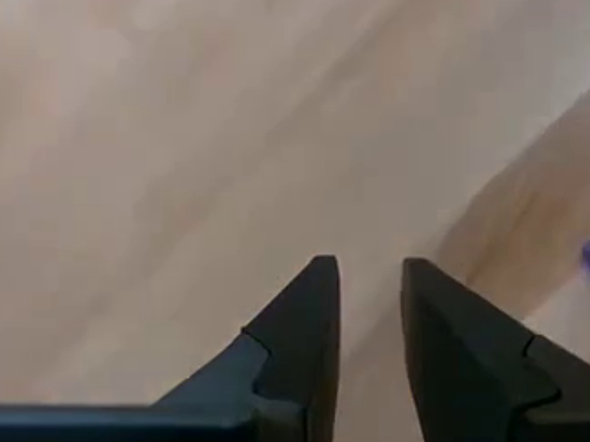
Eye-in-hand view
[request] Checking: how far is the spot at [567, 282] from my camera right now?
A. 0.099m B. 0.206m
[reply] B
[request] Checking: how far is the spot at [243, 206] from my camera right now?
A. 0.482m B. 0.231m C. 1.006m
[reply] B
[request] Checking: how far is the spot at [490, 53] from my camera right now?
A. 0.131m B. 0.207m
[reply] B
